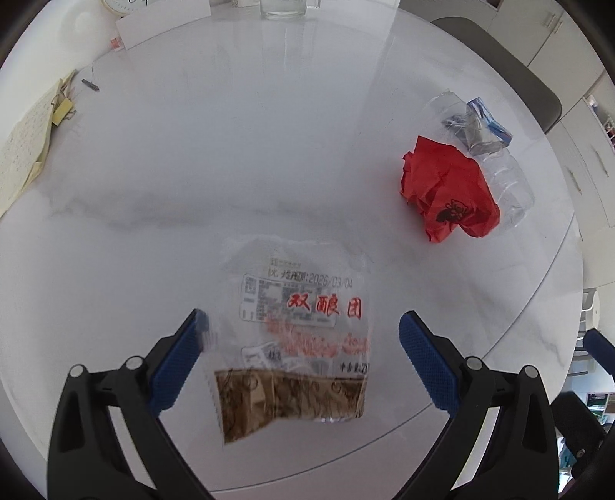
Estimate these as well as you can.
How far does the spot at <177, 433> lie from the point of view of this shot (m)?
approximately 0.114 metres
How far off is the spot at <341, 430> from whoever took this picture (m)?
approximately 0.124 metres
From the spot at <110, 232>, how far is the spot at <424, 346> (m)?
approximately 0.226 metres
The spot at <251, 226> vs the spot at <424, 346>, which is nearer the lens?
the spot at <424, 346>
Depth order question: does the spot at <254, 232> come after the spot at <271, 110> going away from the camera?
no
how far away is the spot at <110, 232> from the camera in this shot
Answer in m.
approximately 0.148 metres
